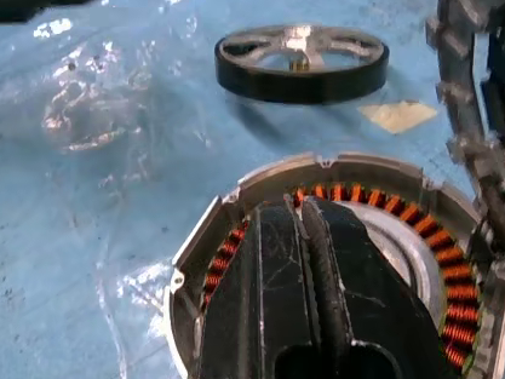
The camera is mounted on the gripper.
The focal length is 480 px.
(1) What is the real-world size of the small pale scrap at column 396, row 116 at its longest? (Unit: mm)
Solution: Roughly 29 mm.
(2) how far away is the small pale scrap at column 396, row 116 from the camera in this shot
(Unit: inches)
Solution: The small pale scrap at column 396, row 116 sits about 8.6 in away.
